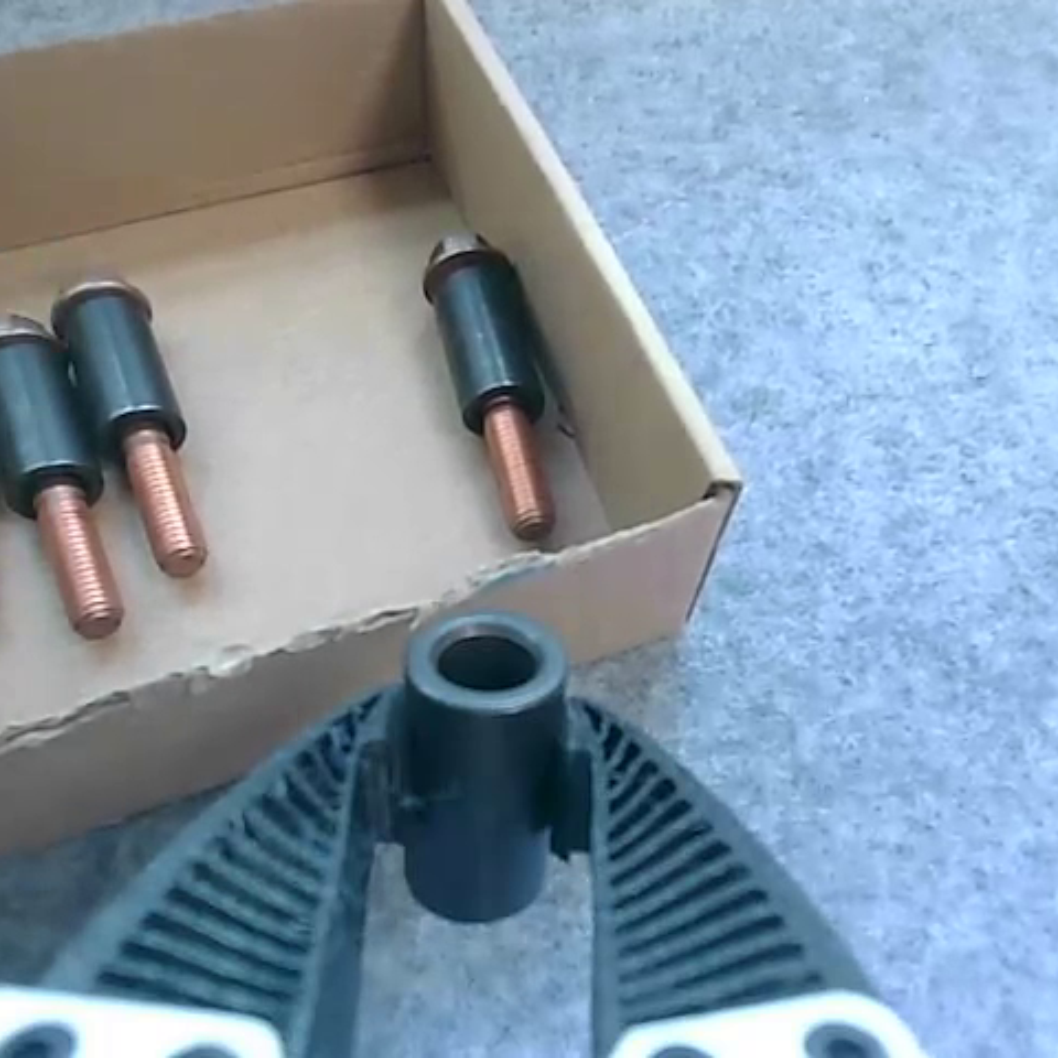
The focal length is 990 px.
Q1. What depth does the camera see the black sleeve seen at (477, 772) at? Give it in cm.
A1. I'd estimate 11.3 cm.

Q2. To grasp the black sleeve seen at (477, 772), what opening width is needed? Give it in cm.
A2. The black sleeve seen at (477, 772): about 2.1 cm.

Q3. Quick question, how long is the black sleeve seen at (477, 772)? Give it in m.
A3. Estimated 0.039 m.

